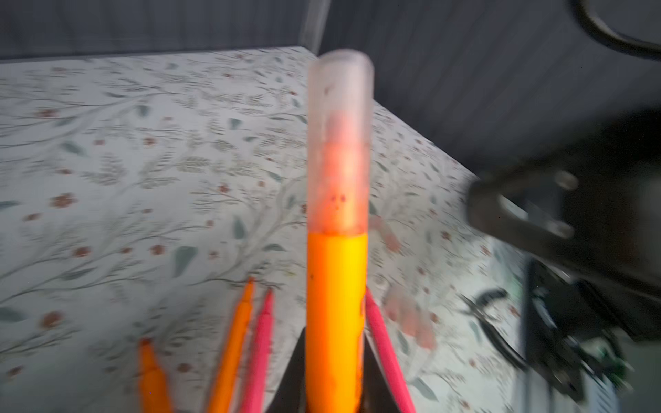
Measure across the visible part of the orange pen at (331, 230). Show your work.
True size ≈ 1.4 cm
Edge pixels: (308, 230), (367, 232)
Size in the image = √((367 − 308)² + (232 − 230)²) = 59 px
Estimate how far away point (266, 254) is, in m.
0.261
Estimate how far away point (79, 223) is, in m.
0.217
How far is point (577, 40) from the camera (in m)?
0.414
